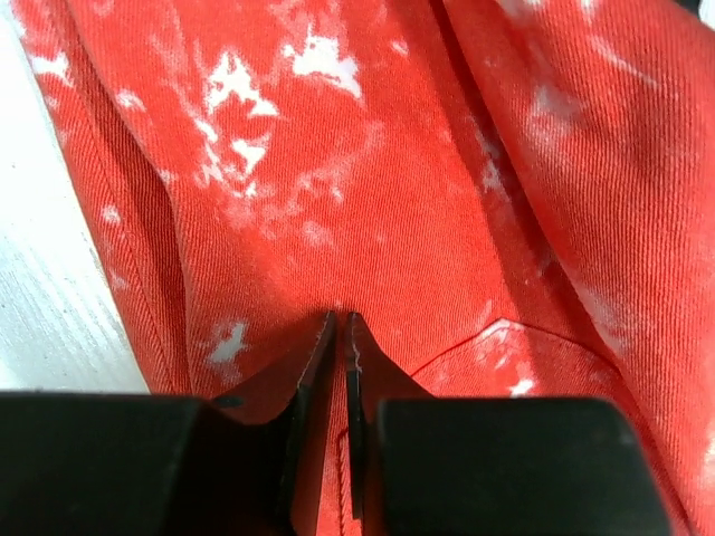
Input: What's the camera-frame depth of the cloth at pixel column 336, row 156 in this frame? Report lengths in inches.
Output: approx. 5.4 inches
